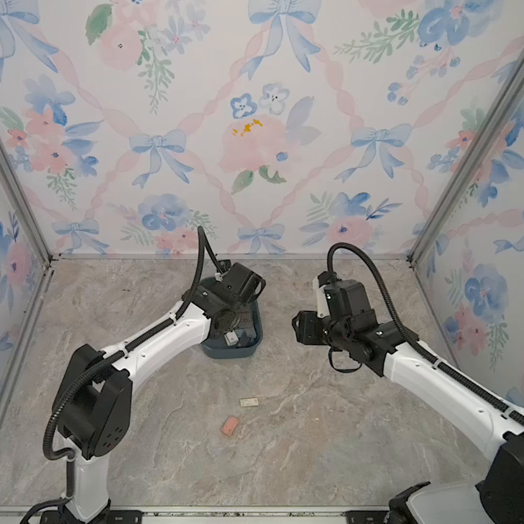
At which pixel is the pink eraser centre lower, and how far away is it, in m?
(231, 422), 0.889 m
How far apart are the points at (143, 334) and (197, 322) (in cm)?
9.5
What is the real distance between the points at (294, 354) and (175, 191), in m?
0.553
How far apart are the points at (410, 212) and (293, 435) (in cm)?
74.1
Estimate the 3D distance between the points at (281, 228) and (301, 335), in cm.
51.0
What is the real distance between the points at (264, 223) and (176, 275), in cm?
31.0
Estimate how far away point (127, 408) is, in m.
0.500
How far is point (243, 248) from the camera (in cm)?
124.5
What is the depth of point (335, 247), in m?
0.669
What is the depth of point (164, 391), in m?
0.942
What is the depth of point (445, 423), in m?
0.897
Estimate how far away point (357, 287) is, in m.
0.641
